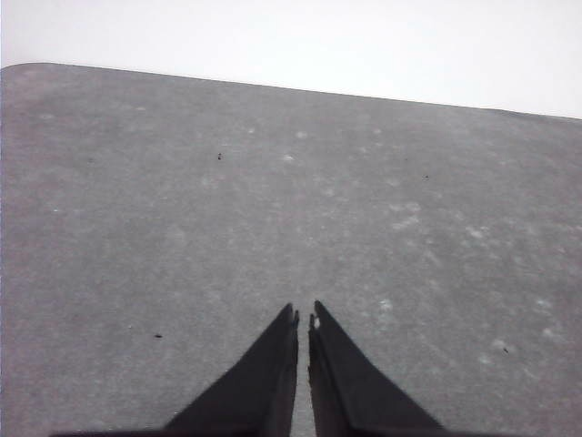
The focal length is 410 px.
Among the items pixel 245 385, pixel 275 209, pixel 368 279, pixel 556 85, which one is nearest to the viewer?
pixel 245 385

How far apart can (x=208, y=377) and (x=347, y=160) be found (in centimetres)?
32.3

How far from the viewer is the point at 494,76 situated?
70.8cm

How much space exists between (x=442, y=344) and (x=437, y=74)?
55.8cm

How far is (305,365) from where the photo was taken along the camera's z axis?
0.116 metres

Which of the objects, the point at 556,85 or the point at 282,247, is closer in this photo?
the point at 282,247

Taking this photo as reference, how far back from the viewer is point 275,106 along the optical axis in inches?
24.46

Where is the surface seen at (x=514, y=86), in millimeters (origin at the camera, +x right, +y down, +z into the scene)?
(367, -227, 721)

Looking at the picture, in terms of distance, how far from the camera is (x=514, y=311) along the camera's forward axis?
0.305 m

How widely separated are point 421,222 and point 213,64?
46.0 centimetres

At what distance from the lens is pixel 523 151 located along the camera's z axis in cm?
58.5

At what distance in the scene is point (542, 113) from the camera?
0.751 metres

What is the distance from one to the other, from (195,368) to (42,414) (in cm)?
7.5

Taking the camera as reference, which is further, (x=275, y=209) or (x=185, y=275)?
(x=275, y=209)

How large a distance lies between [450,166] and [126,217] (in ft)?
1.226

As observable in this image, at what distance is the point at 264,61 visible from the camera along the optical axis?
2.225ft

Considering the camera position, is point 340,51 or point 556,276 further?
point 340,51

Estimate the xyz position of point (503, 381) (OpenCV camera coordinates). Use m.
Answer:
(0.122, 0.099, 0.252)

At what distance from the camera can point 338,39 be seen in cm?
66.5

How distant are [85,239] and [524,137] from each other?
2.017 ft

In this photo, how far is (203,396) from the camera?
77 mm

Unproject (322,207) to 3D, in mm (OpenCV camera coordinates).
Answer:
(19, -10, 395)

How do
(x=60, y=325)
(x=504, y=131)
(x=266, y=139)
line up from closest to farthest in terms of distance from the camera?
(x=60, y=325)
(x=266, y=139)
(x=504, y=131)
